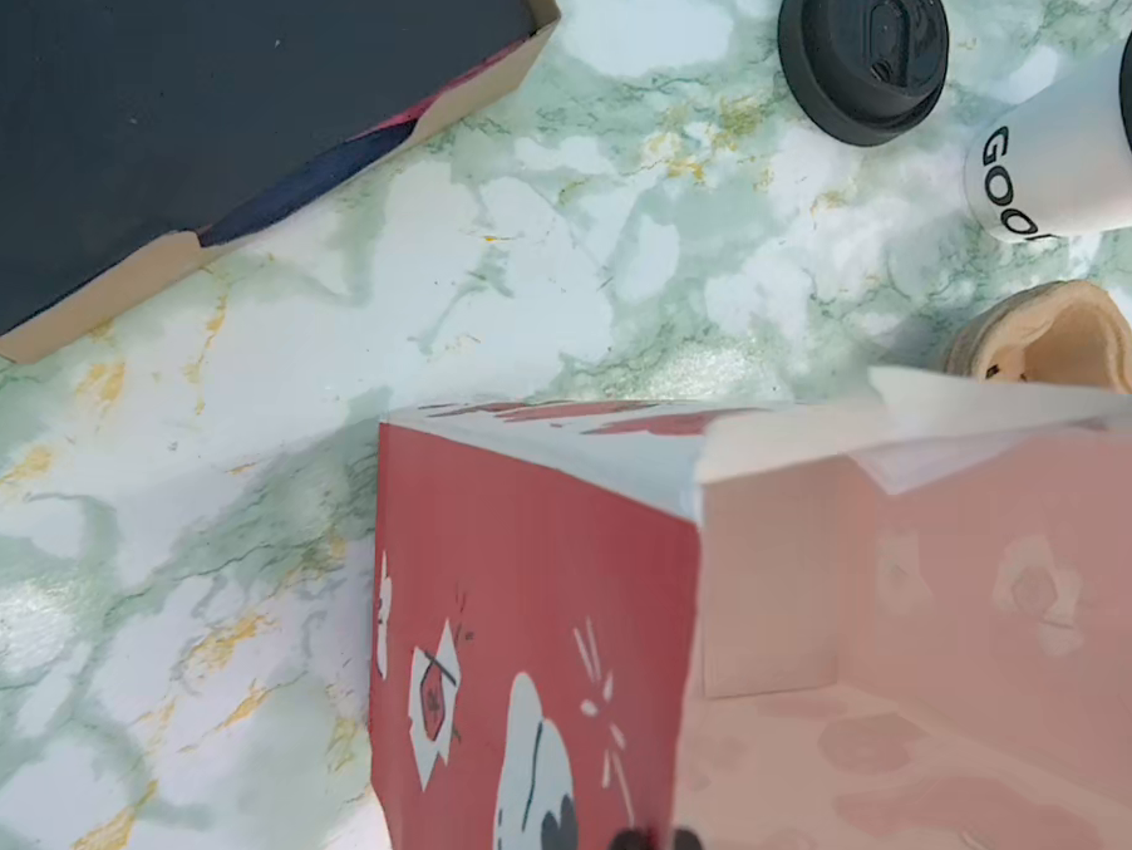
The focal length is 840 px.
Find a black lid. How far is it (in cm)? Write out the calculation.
Location: (860, 8)
Edges: (779, 43), (946, 43)
Size in pixels = 946 − 779 = 167 px
Physical size ≈ 8.4 cm
Distance from the camera = focal length × physical size ÷ size in pixels = 840 × 8.4 ÷ 167 = 42.3 cm
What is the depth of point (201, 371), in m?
0.300
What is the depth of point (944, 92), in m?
0.452
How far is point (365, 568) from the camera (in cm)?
31.8
